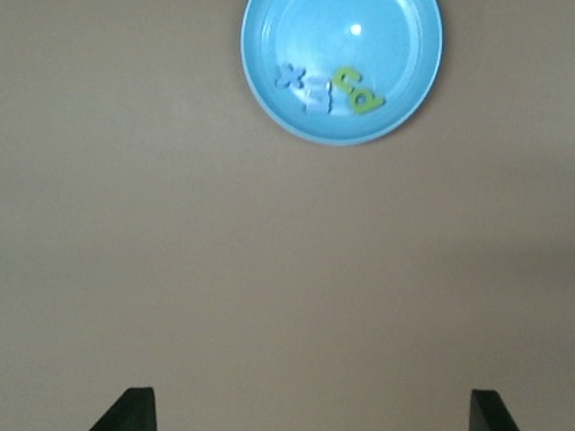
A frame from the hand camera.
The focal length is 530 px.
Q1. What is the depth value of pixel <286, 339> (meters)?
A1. 0.603

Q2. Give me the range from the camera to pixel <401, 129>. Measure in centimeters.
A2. 54.5

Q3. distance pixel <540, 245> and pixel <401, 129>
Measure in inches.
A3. 7.5

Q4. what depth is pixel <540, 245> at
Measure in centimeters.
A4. 53.2

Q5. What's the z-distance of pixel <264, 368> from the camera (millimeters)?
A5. 614

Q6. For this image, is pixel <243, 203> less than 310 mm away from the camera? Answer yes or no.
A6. No.

